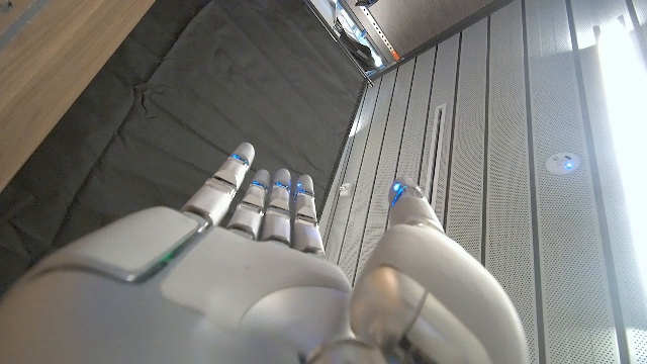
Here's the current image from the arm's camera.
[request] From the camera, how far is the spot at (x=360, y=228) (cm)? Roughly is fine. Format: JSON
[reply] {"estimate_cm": 186}
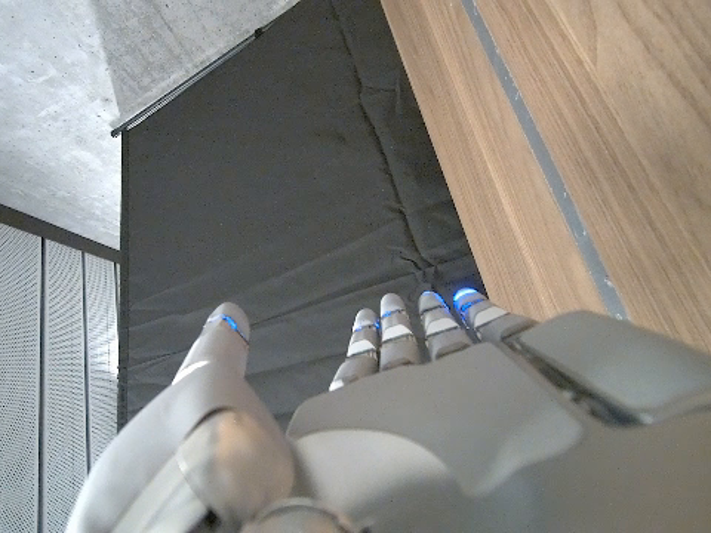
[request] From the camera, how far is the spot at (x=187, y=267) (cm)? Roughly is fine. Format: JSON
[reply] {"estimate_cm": 80}
